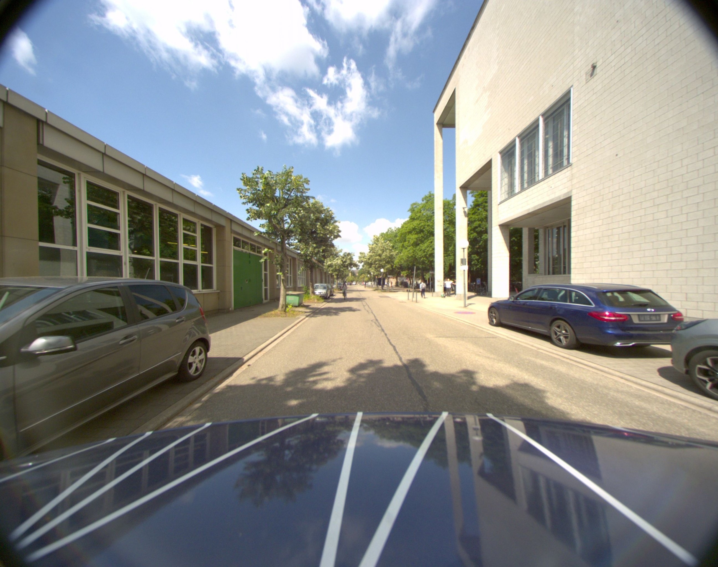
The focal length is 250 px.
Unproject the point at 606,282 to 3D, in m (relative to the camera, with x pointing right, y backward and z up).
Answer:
(8.09, -8.30, 0.14)

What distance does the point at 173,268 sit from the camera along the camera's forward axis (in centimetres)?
933

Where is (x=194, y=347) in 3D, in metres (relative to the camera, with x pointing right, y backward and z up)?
(-2.54, -3.86, -0.94)

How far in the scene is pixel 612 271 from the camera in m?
8.11

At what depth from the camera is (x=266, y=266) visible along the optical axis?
65.1 ft

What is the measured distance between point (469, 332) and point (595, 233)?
5594mm

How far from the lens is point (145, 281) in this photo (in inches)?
320

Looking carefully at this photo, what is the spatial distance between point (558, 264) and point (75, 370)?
1856cm

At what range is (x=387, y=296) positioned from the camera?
31.1 meters

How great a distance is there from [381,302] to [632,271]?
15.1 m

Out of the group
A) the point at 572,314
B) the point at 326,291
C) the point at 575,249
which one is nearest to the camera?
the point at 572,314

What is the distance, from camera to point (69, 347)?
2.78 m

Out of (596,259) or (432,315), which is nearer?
(596,259)

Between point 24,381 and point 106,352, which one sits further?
point 106,352

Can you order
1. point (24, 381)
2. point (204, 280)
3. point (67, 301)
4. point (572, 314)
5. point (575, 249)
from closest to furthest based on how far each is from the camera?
1. point (24, 381)
2. point (67, 301)
3. point (572, 314)
4. point (575, 249)
5. point (204, 280)

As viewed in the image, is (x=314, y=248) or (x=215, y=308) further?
(x=314, y=248)

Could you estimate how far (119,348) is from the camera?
8.85 ft

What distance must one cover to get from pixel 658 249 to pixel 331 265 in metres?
33.2

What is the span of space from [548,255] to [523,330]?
10537 millimetres

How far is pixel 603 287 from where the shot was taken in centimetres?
839

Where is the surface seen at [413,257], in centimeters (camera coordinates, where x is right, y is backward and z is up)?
(742, -3484, 405)

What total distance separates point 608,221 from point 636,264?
1682mm

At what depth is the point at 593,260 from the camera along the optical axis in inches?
344
